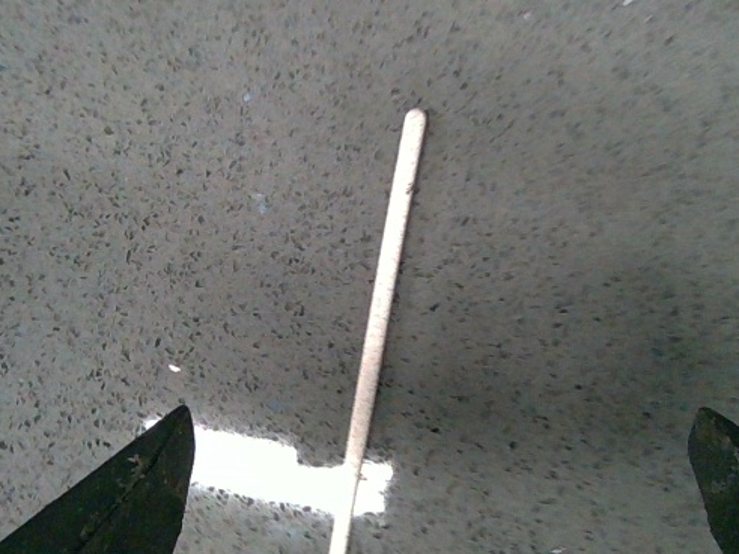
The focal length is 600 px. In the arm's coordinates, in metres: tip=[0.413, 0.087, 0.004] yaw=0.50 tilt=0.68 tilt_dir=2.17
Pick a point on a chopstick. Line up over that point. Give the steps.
Chopstick: at (378, 343)
Spot straight below the gripper: (425, 401)
Gap right in the image ≈ -0.017 m
Gap up in the image ≈ 0.019 m
Image right, in the arm's axes = (cos(yaw), sin(yaw)) = (cos(0.50), sin(0.50)) = (0.878, 0.479)
Image up, in the arm's axes = (-sin(yaw), cos(yaw)) = (-0.479, 0.878)
Move = gap right × image right + gap up × image up = -0.017 × (0.878, 0.479) + 0.019 × (-0.479, 0.878) = (-0.024, 0.009) m
Target = tip + move = (0.413, 0.087) + (-0.024, 0.009) = (0.389, 0.096) m
Distance to move = √((-0.024)² + 0.009²) = 0.026 m
Lined up before moving (within 0.02 m)? 0.026 ≥ 0.02, so no
